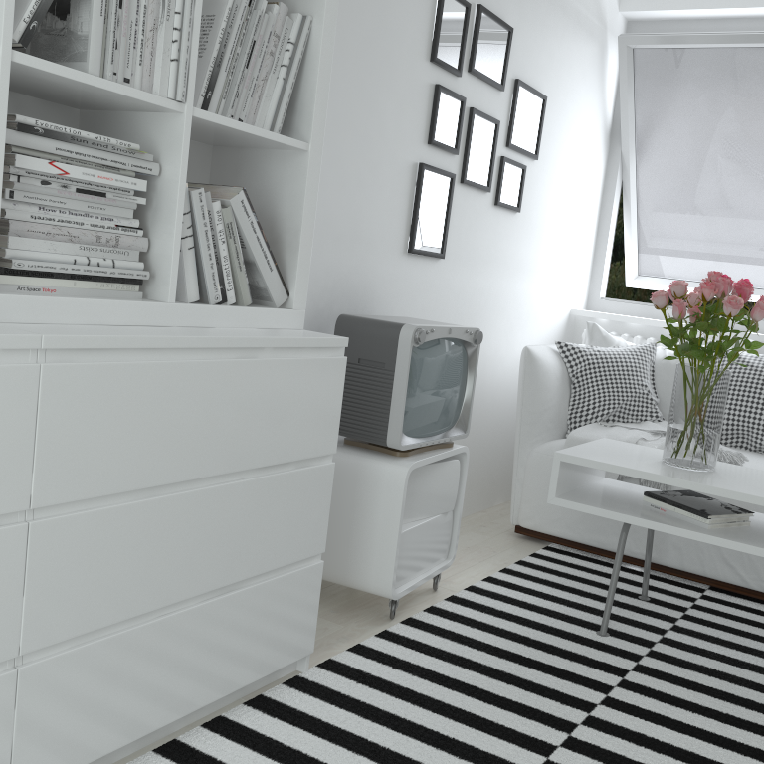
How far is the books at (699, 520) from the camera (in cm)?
267.4
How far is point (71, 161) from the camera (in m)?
1.598
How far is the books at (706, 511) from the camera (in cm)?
267.6
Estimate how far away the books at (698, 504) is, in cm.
267.7
